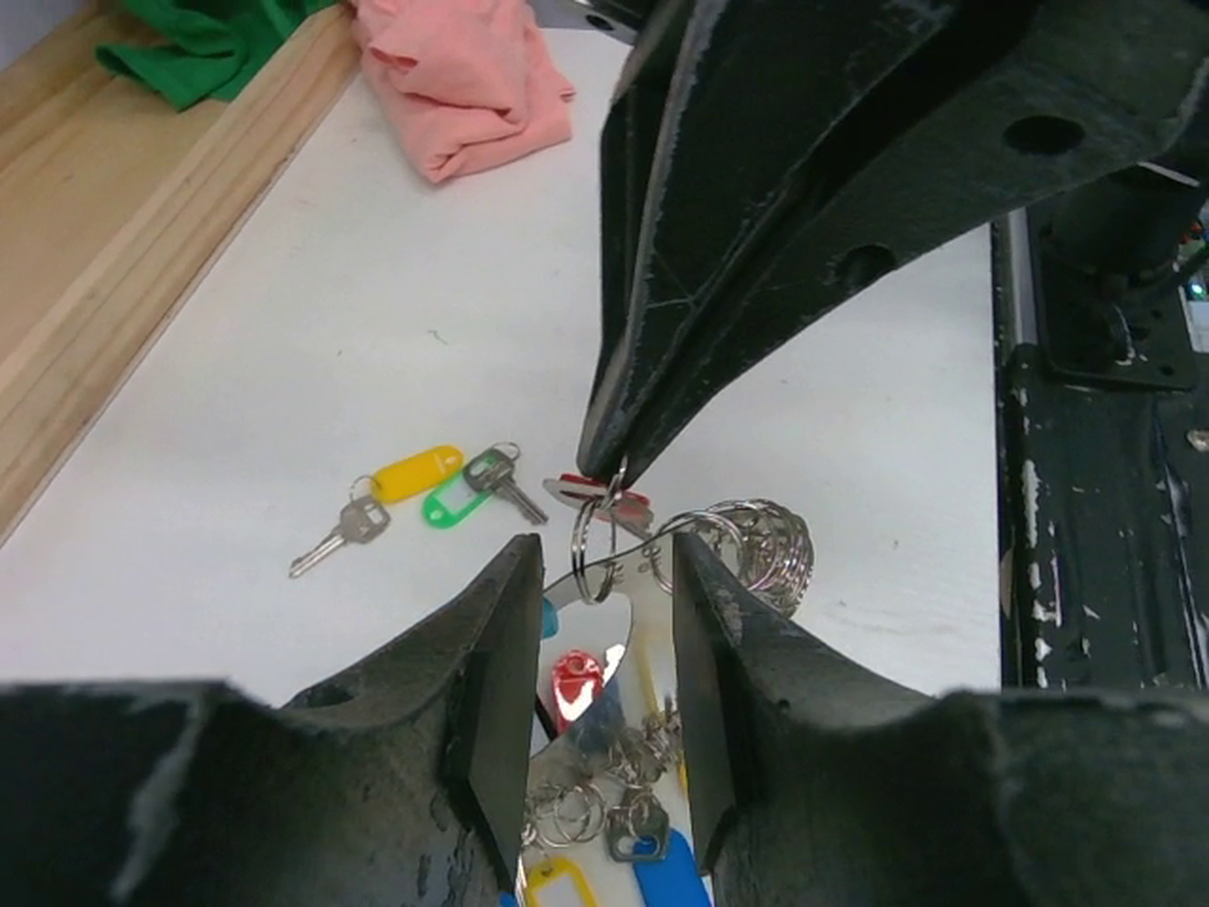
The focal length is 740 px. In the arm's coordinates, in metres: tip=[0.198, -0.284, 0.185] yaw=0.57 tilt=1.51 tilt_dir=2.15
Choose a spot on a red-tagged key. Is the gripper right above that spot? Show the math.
Red-tagged key: pixel (577, 675)
Spot straight below the gripper: (662, 753)
Error right in the image ≈ -0.034 m
Error up in the image ≈ 0.034 m
Image right, in the arm's axes = (cos(yaw), sin(yaw)) = (cos(0.57), sin(0.57)) = (0.842, 0.540)
Image up, in the arm's axes = (-sin(yaw), cos(yaw)) = (-0.540, 0.842)
Move = error right × image right + error up × image up = -0.034 × (0.842, 0.540) + 0.034 × (-0.540, 0.842) = (-0.047, 0.010) m
Target = tip + move = (0.198, -0.284) + (-0.047, 0.010) = (0.151, -0.274) m
Distance to move = √((-0.047)² + 0.010²) = 0.048 m
Lined up (within 0.02 m)? 0.048 ≥ 0.02, so no
